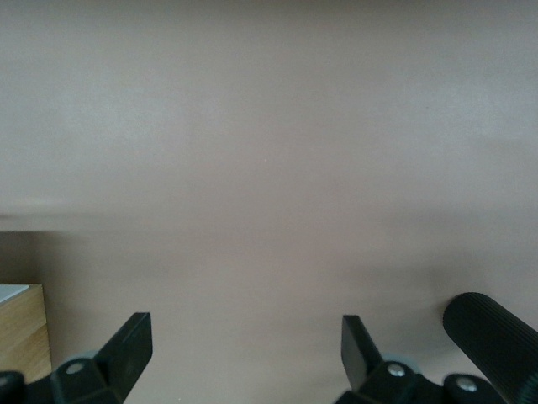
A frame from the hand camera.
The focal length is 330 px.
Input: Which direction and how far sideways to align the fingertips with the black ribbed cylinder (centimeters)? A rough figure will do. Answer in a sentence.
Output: The sideways correction needed to align the end effector with the black ribbed cylinder is 31 cm right.
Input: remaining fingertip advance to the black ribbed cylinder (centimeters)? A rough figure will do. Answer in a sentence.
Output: Moving straight along its axis, the tool tip reaches the level of the black ribbed cylinder after 25 cm.
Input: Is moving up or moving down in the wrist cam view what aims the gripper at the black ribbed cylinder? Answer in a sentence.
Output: In the wrist camera image, pointing straight at the black ribbed cylinder requires the gripper to move down.
